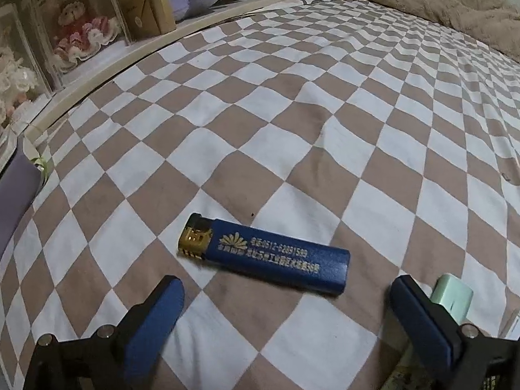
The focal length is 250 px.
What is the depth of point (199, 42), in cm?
29.1
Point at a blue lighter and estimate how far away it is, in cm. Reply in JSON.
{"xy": [265, 253], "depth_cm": 10.7}
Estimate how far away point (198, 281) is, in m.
0.108
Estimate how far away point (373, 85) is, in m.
0.228
